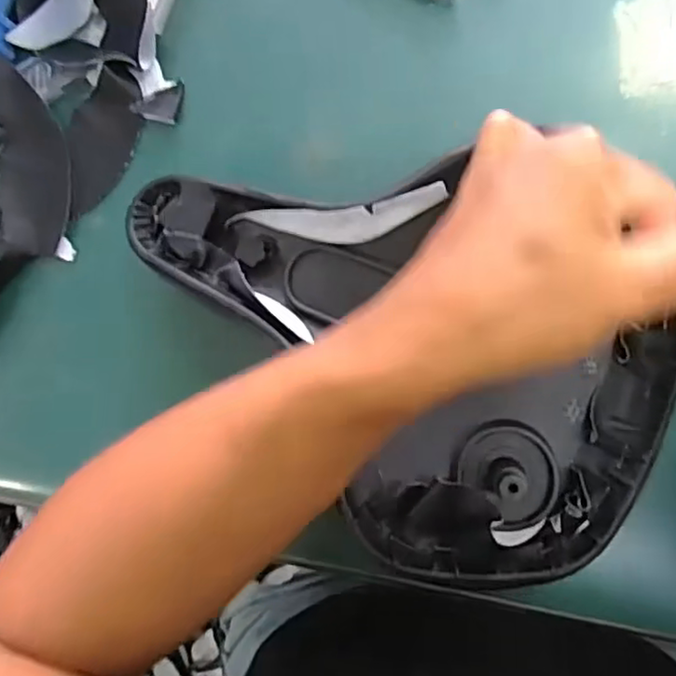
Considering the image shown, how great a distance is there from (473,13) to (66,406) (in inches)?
12.03

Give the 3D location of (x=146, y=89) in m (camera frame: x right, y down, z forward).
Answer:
(-0.102, -0.137, 0.336)

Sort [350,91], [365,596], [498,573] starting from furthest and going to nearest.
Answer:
1. [365,596]
2. [350,91]
3. [498,573]

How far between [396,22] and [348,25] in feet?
0.086

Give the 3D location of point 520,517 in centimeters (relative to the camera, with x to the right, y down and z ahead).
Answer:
(7.3, 6.8, 25.7)

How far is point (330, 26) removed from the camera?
326 mm

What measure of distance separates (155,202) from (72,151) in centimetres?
7.9

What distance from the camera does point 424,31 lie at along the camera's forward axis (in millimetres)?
322

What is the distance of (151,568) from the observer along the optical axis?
0.221 meters

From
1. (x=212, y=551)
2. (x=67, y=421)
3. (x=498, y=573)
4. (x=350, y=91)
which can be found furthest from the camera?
(x=67, y=421)

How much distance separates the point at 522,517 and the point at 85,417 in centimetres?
23.7

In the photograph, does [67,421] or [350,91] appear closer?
[350,91]

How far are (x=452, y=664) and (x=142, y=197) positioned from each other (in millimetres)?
435

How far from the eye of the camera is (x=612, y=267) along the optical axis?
18.0cm

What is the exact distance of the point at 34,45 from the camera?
1.141 feet

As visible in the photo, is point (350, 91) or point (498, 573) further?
point (350, 91)

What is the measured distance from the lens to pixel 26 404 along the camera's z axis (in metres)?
0.359

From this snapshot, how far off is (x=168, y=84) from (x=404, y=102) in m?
0.129

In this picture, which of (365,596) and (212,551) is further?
(365,596)

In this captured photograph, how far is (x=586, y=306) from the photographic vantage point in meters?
0.182

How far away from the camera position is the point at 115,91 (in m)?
0.335

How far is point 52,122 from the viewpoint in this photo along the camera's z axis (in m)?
0.342

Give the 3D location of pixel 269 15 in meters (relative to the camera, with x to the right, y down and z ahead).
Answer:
(-0.037, -0.177, 0.327)
